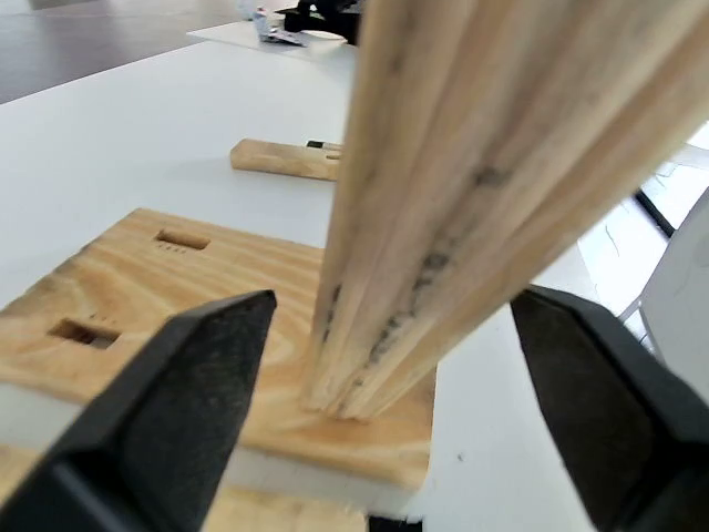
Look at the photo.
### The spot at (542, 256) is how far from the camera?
7.1 centimetres.

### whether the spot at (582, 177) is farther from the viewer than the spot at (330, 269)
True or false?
False.

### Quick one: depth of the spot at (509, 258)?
7.2 centimetres.

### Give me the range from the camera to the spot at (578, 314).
6.8 centimetres.

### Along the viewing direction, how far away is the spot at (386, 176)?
6.2 centimetres.

